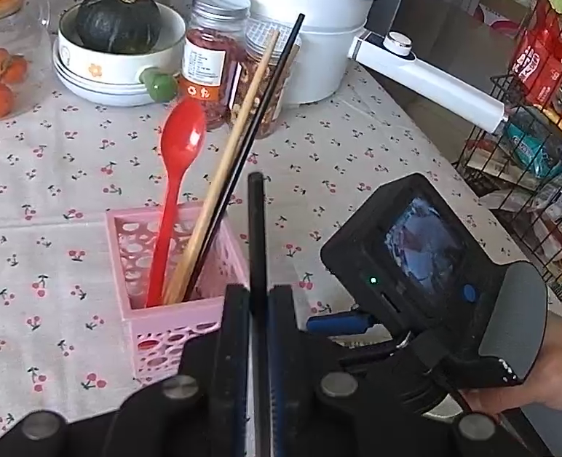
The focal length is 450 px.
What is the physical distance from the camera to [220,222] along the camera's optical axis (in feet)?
0.909

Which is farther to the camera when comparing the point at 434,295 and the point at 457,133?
the point at 457,133

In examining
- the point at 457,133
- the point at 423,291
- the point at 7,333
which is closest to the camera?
the point at 423,291

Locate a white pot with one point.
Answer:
[292,5]

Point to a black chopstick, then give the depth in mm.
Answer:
[257, 252], 134 mm

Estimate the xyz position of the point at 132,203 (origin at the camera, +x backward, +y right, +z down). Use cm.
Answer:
(-39.0, -13.5, -2.2)

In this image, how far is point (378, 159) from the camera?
1.741 feet

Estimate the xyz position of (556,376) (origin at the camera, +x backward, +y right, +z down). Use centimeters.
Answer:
(-19.1, 14.2, 7.9)

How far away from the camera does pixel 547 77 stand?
50.8 centimetres

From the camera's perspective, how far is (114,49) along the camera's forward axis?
0.429m

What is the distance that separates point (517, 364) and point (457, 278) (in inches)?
2.28

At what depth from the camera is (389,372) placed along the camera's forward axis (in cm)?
21.4

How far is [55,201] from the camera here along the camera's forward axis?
1.194ft

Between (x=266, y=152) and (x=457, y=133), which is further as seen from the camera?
(x=457, y=133)

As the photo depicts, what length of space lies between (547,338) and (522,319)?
0.021m

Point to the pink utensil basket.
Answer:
(172, 311)

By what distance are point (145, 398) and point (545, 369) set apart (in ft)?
0.661

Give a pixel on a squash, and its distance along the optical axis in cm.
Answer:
(121,49), 43.1 cm

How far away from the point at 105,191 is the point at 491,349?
1.114ft

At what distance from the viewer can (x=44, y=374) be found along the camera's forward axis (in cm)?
27.2

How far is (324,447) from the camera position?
72mm

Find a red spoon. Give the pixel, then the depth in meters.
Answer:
(180, 150), 0.264 meters
